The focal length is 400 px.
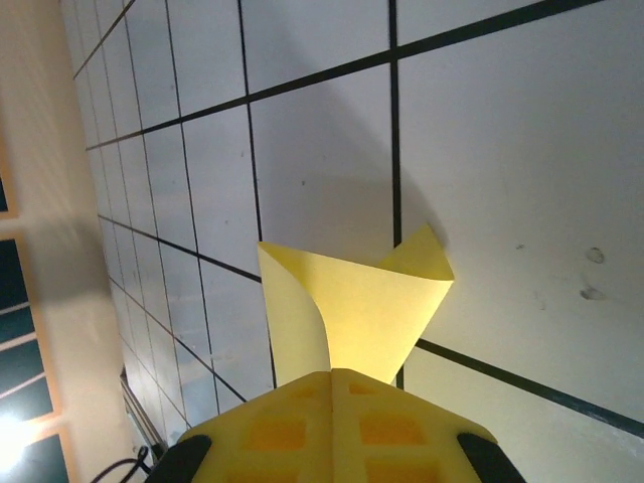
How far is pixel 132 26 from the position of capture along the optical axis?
33.0 cm

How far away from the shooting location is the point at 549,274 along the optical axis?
0.344ft

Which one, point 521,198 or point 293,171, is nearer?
point 521,198

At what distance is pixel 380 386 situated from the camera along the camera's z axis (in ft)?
0.261

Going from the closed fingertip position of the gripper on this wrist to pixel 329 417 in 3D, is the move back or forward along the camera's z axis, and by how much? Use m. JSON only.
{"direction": "back", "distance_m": 0.024}

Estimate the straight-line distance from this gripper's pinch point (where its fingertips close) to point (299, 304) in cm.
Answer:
4.3

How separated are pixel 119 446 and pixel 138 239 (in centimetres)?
53.5

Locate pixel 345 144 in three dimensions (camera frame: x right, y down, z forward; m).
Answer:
(0.009, -0.040, 0.156)

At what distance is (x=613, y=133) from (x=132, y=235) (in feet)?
1.548

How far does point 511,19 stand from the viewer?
10.0cm

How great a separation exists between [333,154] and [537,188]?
0.269 feet

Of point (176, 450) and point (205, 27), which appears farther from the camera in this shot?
point (205, 27)

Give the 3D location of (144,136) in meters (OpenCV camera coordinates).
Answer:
(-0.161, -0.099, 0.358)

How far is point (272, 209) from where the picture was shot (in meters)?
0.208

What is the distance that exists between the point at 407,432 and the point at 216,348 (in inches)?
10.46

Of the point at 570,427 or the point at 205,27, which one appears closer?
the point at 570,427

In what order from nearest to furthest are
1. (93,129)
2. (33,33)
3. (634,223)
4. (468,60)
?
(634,223)
(468,60)
(93,129)
(33,33)

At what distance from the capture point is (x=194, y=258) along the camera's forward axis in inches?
12.32

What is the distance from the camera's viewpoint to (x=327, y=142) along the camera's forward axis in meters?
0.164

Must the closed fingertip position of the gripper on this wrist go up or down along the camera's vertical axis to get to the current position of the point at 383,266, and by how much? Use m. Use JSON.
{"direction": "up", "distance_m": 0.027}

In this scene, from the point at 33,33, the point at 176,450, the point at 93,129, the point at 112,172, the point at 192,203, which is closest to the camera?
the point at 176,450

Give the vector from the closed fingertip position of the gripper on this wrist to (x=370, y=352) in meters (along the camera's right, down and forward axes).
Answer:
(0.015, 0.003, 0.046)

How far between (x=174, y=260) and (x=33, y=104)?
0.465 m

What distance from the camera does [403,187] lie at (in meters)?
0.138

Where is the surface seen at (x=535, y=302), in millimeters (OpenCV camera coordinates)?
(59, 16, 109)

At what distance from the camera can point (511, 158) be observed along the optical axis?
0.351 feet

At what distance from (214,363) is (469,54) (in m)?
0.289
